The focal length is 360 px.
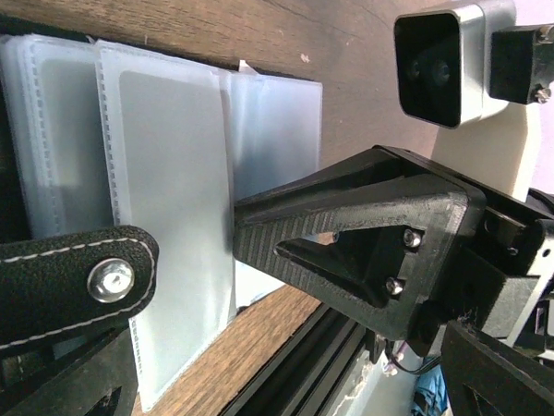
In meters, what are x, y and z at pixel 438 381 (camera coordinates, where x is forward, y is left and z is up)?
(0.710, -0.326, -0.351)

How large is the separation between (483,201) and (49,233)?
131 mm

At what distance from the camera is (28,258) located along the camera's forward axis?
0.215 ft

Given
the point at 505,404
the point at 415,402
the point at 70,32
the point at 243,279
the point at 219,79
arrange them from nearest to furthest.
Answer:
the point at 505,404 → the point at 70,32 → the point at 219,79 → the point at 243,279 → the point at 415,402

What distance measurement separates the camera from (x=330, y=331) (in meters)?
0.277

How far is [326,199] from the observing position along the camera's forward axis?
131 millimetres

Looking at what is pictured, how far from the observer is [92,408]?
8.1 centimetres

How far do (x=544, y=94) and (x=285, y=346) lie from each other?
17.9 cm

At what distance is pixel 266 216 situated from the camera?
0.130 metres

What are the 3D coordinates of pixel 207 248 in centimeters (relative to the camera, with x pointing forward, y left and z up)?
(12.3, 2.3, -1.4)

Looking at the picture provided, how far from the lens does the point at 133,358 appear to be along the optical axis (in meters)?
0.092

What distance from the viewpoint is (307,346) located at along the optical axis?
0.809 ft

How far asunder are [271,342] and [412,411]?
25.93 inches

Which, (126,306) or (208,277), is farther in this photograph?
(208,277)

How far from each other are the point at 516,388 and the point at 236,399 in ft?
0.498

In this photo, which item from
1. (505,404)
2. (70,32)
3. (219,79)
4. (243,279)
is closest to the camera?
(505,404)

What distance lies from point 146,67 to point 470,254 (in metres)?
0.121

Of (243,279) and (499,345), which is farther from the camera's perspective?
(243,279)

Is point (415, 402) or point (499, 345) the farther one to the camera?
point (415, 402)

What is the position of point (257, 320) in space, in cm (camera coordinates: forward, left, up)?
(18.2, 1.0, -5.7)

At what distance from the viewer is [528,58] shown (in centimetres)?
11.1

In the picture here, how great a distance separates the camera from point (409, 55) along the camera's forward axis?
0.483 feet
